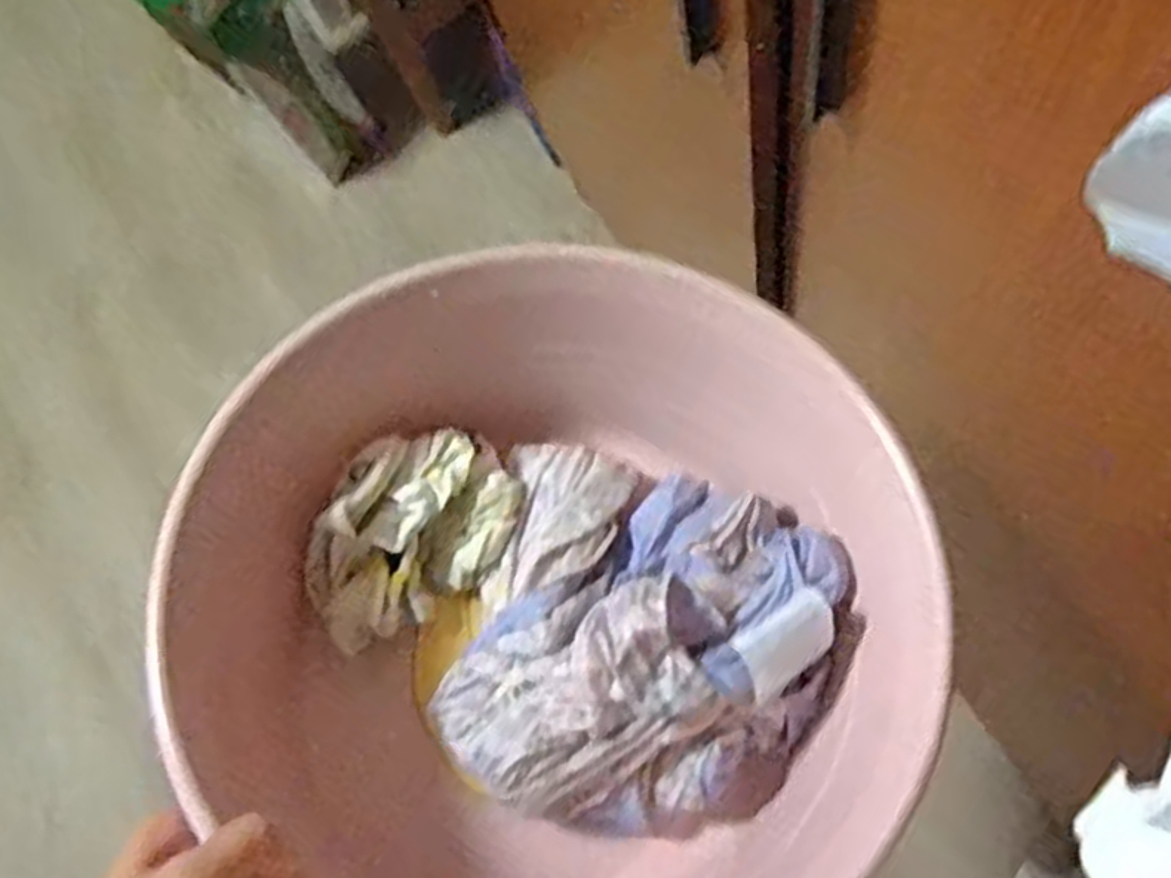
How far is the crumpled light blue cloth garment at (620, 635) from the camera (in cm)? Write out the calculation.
Opposite edges: (493, 612), (821, 719)
Real size ≈ 17.0 cm
Size in the image = √((821 − 493)² + (719 − 612)²) = 345 px
Focal length ≈ 1070 px
Depth = focal length × real size ÷ size in the image = 1070 × 17.0 ÷ 345 = 52.7 cm
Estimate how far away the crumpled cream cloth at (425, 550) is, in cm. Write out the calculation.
Opposite edges: (314, 608), (517, 479)
Real size ≈ 12.8 cm
Size in the image = √((517 − 314)² + (608 − 479)²) = 241 px
Depth = focal length × real size ÷ size in the image = 1070 × 12.8 ÷ 241 = 56.8 cm
